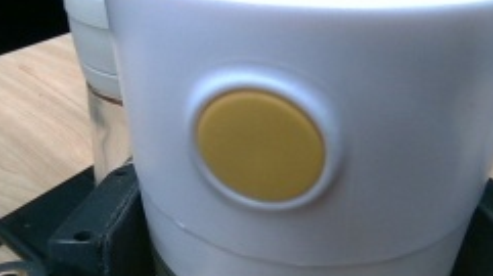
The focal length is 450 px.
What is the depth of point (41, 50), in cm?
45.4
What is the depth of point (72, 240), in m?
0.065
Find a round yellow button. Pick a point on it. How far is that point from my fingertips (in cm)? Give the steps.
Where the fingertips would meet: pixel (290, 185), depth ≈ 11.2 cm
Round yellow button: pixel (260, 142), depth ≈ 4.0 cm
Ahead = object depth - fingertip depth = 4.0 - 11.2 = -7.2 cm
Right of the fingertips ≈ -0.8 cm
Down from the fingertips ≈ -0.8 cm
Total distance = √(ahead² + right² + down²) = √((-7.2)² + (-0.8)² + (-0.8)²) = 7.3 cm
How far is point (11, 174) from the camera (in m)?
0.291
